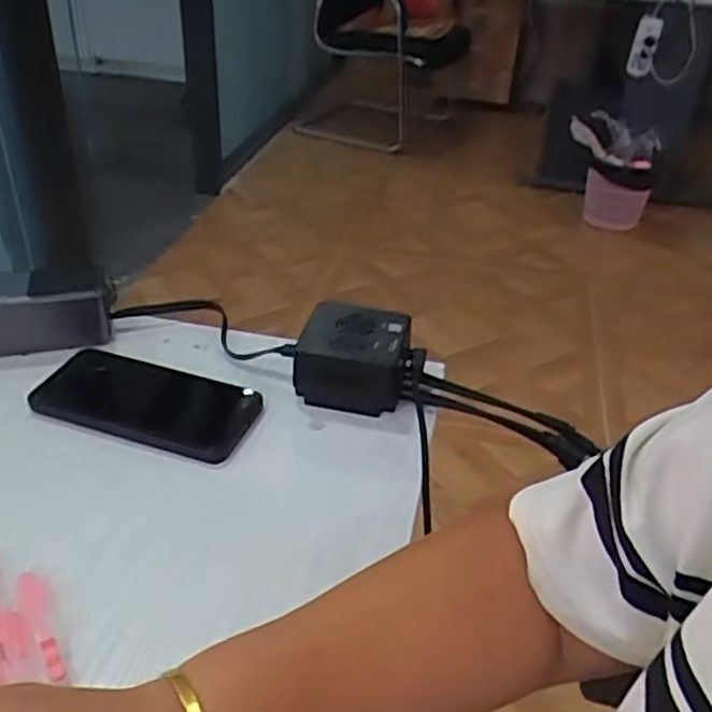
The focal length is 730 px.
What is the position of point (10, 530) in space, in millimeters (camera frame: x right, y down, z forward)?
(-207, 105, 439)

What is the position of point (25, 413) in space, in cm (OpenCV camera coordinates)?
(-23.9, 4.2, 52.9)

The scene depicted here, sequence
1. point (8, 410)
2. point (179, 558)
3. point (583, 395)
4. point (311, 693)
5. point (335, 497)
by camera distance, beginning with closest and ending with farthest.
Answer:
point (311, 693), point (179, 558), point (335, 497), point (8, 410), point (583, 395)

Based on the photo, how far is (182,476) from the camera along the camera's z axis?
48.7 cm

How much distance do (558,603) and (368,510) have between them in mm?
155

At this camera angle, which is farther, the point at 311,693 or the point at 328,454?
the point at 328,454

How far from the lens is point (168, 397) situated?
1.788 ft

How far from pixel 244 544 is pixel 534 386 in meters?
1.64

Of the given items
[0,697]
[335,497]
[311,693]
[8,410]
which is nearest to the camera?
[0,697]

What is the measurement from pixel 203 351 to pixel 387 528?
0.24m

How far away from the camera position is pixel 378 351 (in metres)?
0.54

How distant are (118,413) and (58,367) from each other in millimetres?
85

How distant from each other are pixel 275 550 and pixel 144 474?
0.364 ft

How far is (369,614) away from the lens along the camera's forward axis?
338 millimetres

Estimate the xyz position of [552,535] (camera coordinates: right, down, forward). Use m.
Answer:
(0.091, 0.083, 0.341)

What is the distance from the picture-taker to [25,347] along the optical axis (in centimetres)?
58.6

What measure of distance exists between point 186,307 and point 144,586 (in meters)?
0.28

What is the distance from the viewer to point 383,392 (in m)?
0.54

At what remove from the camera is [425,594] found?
13.53 inches

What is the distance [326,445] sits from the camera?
522mm

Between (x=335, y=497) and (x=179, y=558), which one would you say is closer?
(x=179, y=558)

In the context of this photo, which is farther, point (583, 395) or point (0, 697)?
point (583, 395)

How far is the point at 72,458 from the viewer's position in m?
0.50
